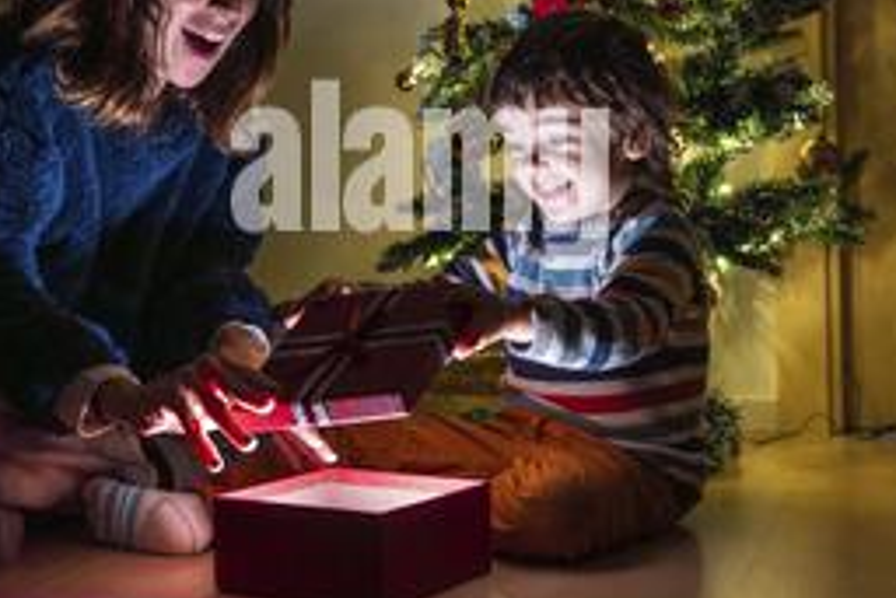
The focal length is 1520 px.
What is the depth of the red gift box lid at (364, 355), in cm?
168.4
